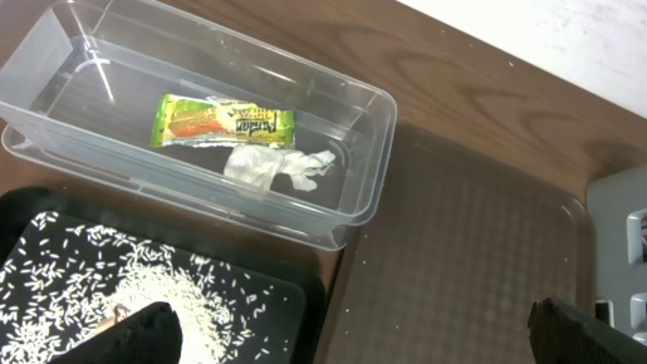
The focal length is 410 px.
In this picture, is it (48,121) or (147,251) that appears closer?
(48,121)

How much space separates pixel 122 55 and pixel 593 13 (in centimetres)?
55.2

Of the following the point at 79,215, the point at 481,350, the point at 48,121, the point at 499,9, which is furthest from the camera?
the point at 499,9

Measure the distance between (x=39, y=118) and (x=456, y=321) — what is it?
405 mm

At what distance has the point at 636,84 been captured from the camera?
557 mm

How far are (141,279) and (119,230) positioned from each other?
4.9 cm

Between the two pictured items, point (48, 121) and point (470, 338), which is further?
point (470, 338)

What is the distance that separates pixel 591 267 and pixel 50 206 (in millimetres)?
573

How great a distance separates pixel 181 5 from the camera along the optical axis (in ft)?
1.570

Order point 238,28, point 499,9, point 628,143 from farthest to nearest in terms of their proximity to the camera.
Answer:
1. point 628,143
2. point 499,9
3. point 238,28

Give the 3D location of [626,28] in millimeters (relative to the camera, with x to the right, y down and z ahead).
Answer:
(387, -197, 488)

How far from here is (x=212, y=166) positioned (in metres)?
0.410

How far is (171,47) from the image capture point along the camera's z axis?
0.397m

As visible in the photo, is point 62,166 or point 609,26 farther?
point 609,26

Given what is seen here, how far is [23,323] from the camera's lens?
337 millimetres

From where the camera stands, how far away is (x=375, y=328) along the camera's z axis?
39.4 cm

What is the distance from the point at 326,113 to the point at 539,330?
363 millimetres

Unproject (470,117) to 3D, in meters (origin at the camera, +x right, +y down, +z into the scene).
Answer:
(0.192, -0.085, 0.520)

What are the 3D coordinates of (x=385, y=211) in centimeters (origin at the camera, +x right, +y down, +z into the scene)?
(6.7, 3.2, 44.1)

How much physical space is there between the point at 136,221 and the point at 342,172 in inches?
8.07

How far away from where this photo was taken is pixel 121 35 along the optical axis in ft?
1.307

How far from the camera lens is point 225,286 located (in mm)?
378

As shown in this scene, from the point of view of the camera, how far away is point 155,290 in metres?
0.365
